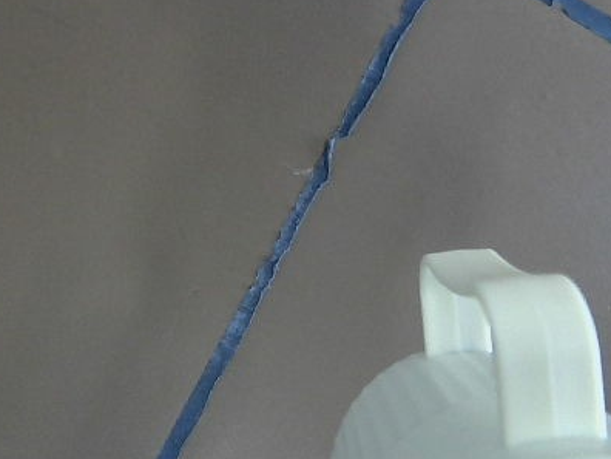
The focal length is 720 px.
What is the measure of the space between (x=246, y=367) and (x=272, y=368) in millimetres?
13

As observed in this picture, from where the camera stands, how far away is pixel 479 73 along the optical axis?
33.7 cm

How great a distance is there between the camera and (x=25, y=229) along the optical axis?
33.3 centimetres

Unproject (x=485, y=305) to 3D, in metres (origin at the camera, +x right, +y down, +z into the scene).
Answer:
(0.030, 0.013, 0.123)

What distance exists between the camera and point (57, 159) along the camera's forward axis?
32.6 cm

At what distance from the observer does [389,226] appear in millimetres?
354

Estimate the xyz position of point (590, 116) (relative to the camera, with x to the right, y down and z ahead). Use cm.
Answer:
(13.9, -5.5, 35.0)

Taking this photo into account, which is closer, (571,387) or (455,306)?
(571,387)

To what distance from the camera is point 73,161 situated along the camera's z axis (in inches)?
12.88

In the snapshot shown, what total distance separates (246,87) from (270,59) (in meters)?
0.017

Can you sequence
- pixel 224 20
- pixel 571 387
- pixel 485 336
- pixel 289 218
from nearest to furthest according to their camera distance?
pixel 571 387
pixel 485 336
pixel 224 20
pixel 289 218

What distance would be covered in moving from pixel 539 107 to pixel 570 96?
0.016 meters

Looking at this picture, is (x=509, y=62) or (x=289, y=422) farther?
(x=289, y=422)

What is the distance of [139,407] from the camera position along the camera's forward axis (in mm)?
366

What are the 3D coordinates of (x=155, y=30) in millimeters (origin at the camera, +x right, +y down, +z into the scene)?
(-67, -88, 315)

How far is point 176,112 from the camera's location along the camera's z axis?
0.326 meters

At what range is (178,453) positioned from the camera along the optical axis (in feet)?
1.229

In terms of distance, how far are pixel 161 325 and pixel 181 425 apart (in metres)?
0.056

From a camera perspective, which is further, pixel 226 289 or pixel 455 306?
pixel 226 289

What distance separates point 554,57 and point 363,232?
0.123 metres

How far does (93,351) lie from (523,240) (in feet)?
0.727

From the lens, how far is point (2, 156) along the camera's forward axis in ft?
1.059

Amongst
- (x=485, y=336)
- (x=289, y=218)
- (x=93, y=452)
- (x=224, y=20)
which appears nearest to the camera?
(x=485, y=336)
